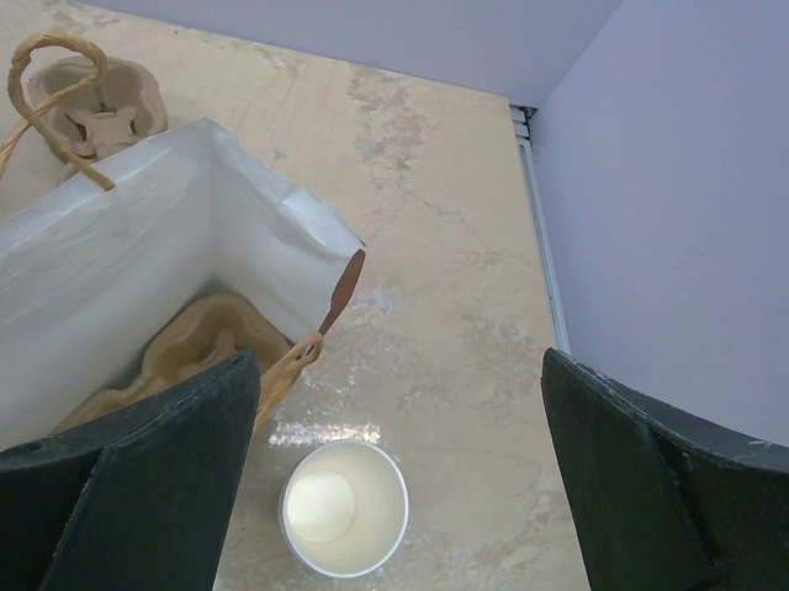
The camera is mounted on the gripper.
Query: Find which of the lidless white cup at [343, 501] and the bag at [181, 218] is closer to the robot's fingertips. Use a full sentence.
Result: Of the lidless white cup at [343, 501] and the bag at [181, 218], the fingers are closer to the bag.
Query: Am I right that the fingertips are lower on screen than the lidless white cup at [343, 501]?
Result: No.
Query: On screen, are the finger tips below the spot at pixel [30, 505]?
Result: No.
